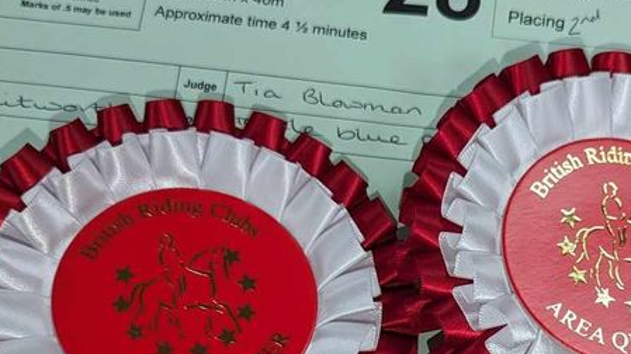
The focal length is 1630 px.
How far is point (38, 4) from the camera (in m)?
0.372
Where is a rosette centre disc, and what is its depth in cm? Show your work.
Pixel: (184, 302)
Edges: (52, 302), (316, 302)
Apparent size = 316 − 52 = 264 px
Actual size ≈ 5.4 cm
Depth = focal length × actual size ÷ apparent size = 1630 × 5.4 ÷ 264 = 33.3 cm
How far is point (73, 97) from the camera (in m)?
0.365
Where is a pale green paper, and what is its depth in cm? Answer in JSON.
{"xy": [107, 31], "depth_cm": 37.1}
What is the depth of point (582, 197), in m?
0.348
